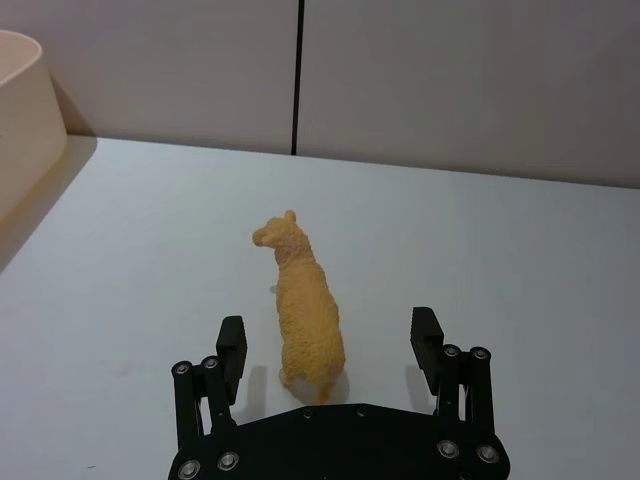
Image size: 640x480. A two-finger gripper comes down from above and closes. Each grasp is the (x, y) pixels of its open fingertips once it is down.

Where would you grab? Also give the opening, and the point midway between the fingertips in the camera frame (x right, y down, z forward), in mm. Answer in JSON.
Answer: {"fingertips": [[253, 321], [348, 301]], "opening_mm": 48, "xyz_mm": [-8, 35, 194]}

